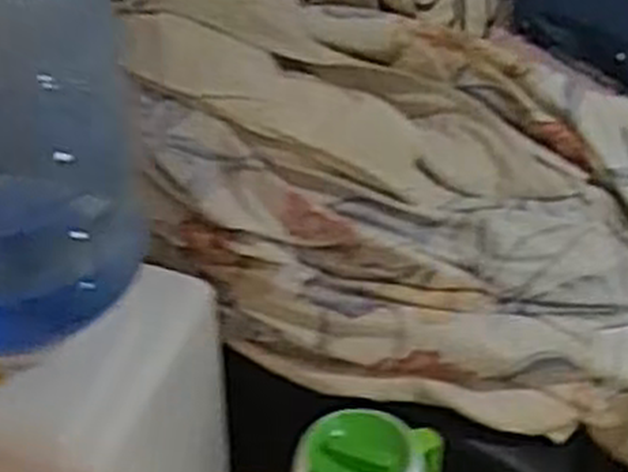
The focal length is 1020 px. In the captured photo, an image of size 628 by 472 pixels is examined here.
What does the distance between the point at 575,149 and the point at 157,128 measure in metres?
0.523

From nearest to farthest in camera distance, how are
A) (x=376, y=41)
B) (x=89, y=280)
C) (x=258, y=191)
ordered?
(x=89, y=280) → (x=258, y=191) → (x=376, y=41)

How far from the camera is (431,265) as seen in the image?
1140 mm

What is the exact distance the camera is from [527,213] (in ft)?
3.906

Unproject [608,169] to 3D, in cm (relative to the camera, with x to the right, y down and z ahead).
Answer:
(37.3, -8.3, 128.6)

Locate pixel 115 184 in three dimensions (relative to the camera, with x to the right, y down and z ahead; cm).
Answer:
(-18.6, -4.7, 97.3)

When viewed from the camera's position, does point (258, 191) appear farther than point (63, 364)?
Yes

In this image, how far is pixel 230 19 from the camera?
1.151 metres

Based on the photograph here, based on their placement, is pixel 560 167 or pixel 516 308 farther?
pixel 560 167

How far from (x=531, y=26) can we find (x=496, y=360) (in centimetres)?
62.4

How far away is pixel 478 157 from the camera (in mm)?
1255

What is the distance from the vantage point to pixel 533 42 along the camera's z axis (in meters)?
1.548

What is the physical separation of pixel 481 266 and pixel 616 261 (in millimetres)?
190

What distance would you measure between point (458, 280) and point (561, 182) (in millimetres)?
225

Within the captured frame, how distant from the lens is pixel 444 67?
1.247 meters

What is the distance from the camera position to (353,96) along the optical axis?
118.3 cm

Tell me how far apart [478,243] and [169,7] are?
0.432 metres

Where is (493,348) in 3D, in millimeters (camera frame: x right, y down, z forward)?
(205, 128, 1143)

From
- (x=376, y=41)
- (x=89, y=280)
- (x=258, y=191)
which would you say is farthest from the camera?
(x=376, y=41)

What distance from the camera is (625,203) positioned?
1292mm

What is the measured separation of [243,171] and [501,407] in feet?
1.344

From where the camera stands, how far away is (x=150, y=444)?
1037mm

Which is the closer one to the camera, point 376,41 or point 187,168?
point 187,168
